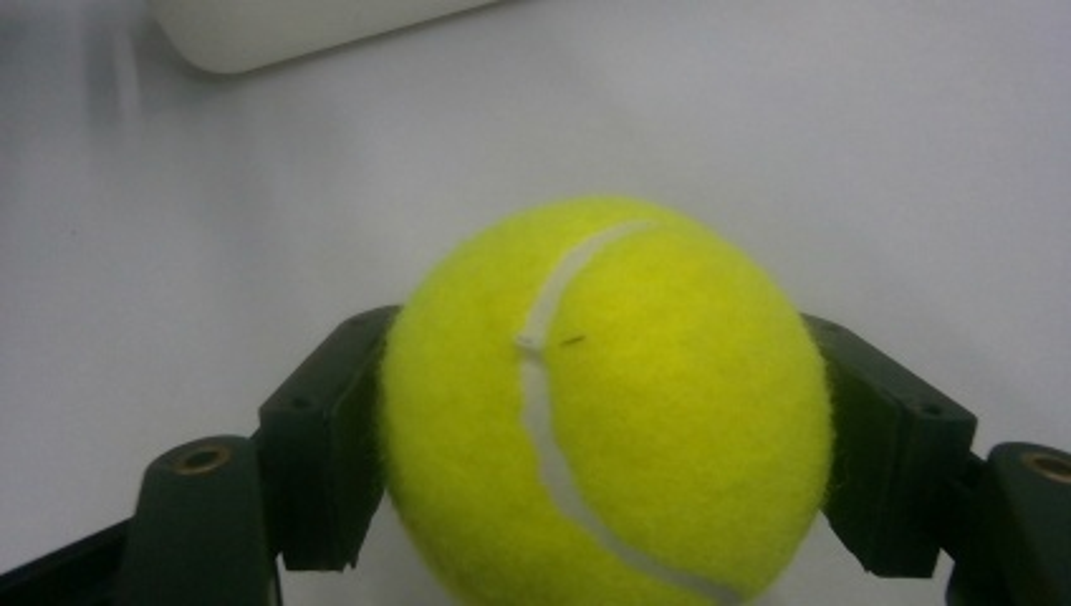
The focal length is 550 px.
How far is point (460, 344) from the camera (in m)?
0.067
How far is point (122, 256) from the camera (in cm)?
16.5
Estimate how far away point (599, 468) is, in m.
0.062
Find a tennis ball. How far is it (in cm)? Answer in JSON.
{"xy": [607, 435], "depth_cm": 6.2}
